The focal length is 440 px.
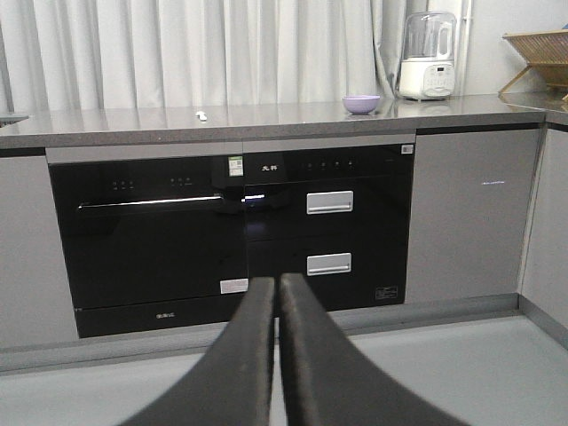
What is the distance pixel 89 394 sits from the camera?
1464 mm

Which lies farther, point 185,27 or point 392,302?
point 185,27

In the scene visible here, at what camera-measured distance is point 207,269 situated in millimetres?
1499

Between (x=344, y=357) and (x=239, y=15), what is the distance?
1964 millimetres

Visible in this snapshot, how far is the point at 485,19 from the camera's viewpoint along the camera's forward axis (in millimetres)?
2012

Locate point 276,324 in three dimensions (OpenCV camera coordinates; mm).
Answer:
(1, 34, 116)

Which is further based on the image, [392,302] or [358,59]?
[358,59]

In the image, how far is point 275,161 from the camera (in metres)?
1.429

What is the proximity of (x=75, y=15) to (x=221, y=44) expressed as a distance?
0.583m

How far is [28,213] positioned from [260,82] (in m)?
1.063

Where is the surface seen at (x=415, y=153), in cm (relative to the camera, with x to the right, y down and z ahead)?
(47.7, -13.7, 149.2)

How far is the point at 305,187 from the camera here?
1.473 metres

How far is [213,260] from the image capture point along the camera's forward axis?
149.3cm

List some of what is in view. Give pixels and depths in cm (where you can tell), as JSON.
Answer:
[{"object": "lavender bowl", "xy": [362, 105], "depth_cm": 149.7}, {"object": "grey counter", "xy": [267, 116]}, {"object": "wooden rack", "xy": [537, 59], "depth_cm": 195.9}, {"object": "white blender", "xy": [427, 54], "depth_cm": 191.4}, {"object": "small pale spoon", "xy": [201, 114], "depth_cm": 158.5}]

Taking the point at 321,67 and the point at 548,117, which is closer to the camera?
the point at 548,117

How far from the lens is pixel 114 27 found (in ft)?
5.943

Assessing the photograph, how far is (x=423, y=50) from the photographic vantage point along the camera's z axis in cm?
194.7

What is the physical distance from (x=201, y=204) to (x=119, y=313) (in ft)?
1.561
